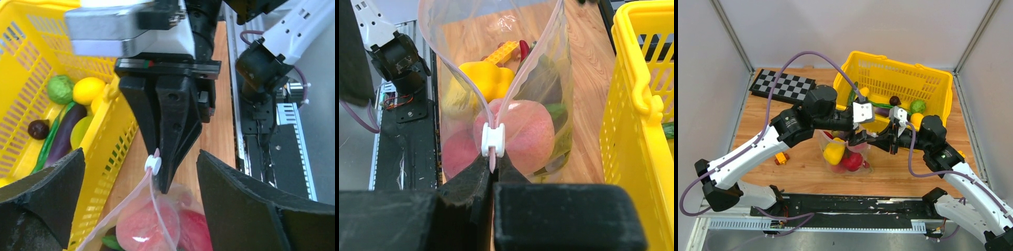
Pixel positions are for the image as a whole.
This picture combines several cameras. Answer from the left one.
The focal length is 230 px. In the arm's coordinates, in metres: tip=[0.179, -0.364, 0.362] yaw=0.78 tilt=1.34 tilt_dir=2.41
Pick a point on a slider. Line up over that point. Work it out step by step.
Slider: pixel (153, 164)
Going straight down, the gripper lands at: (154, 171)
Offset right in the image ≈ 0.000 m
Offset up in the image ≈ 0.006 m
Image right, in the arm's axes = (cos(yaw), sin(yaw)) = (cos(0.78), sin(0.78)) = (0.711, 0.703)
Image up, in the arm's axes = (-sin(yaw), cos(yaw)) = (-0.703, 0.711)
Move = offset right × image right + offset up × image up = 0.000 × (0.711, 0.703) + 0.006 × (-0.703, 0.711) = (-0.004, 0.004) m
Goal = tip + move = (0.179, -0.364) + (-0.004, 0.004) = (0.175, -0.360) m
Distance to move = √((-0.004)² + 0.004²) = 0.006 m
Lined up before moving (within 0.02 m)? 0.006 < 0.02, so yes
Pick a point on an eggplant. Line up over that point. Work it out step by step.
Eggplant: pixel (66, 130)
Going straight down, the gripper lands at: (154, 171)
Offset right in the image ≈ -0.247 m
Offset up in the image ≈ 0.166 m
Image right, in the arm's axes = (cos(yaw), sin(yaw)) = (cos(0.78), sin(0.78)) = (0.711, 0.703)
Image up, in the arm's axes = (-sin(yaw), cos(yaw)) = (-0.703, 0.711)
Move = offset right × image right + offset up × image up = -0.247 × (0.711, 0.703) + 0.166 × (-0.703, 0.711) = (-0.292, -0.056) m
Goal = tip + move = (0.179, -0.364) + (-0.292, -0.056) = (-0.113, -0.420) m
Distance to move = √((-0.292)² + (-0.056)²) = 0.297 m
Lined up before moving (within 0.02 m)? 0.297 ≥ 0.02, so no
